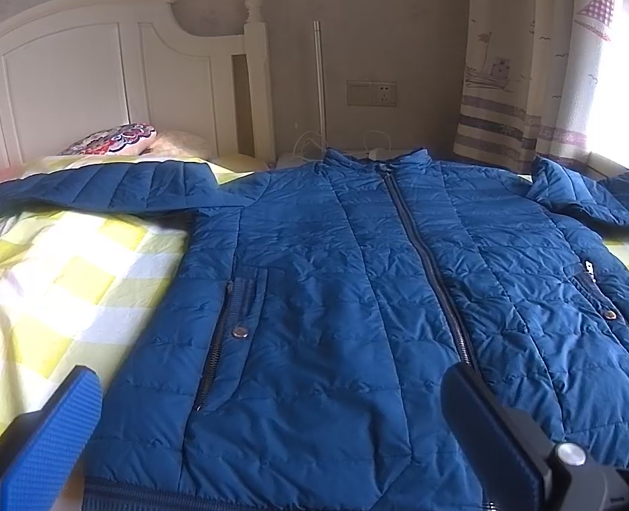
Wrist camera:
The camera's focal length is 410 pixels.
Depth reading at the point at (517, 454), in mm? 72 millimeters
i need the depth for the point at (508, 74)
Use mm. 1002 millimeters
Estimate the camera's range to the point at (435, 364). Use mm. 267 millimeters
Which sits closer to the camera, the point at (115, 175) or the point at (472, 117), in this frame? the point at (115, 175)
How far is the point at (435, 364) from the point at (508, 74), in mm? 1050 millimeters
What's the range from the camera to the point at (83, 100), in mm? 1295 millimeters
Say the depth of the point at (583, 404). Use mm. 216 millimeters
